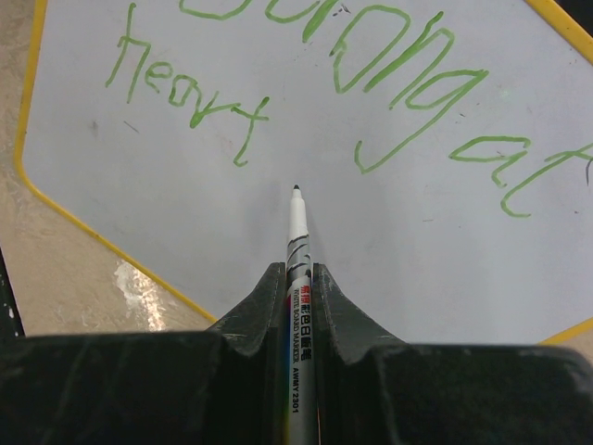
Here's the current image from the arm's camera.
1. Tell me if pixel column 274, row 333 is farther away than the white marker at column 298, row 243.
No.
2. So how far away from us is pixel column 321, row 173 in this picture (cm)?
19.0 centimeters.
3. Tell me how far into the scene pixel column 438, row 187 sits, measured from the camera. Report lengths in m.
0.177 meters.
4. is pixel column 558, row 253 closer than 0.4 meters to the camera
Yes.
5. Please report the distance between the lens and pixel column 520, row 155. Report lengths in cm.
16.1 centimeters.
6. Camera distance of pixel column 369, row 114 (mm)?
169 millimeters.
